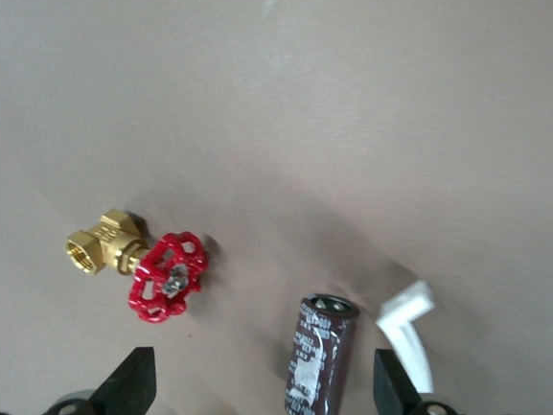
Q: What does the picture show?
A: A brass valve with a red handwheel, a dark brown cylinder with white printing and a bent white piece lie on a plain beige surface, with two black gripper fingers at the bottom edge.
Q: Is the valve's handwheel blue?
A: No, it's red.
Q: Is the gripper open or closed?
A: The gripper is open, with its two black fingers spread apart.
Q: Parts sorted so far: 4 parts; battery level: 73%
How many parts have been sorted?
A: 4 parts
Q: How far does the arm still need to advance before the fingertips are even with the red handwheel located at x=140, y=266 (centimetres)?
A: 1.8
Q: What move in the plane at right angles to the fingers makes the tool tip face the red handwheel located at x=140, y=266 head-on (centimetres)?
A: left by 6.1, up by 4.2
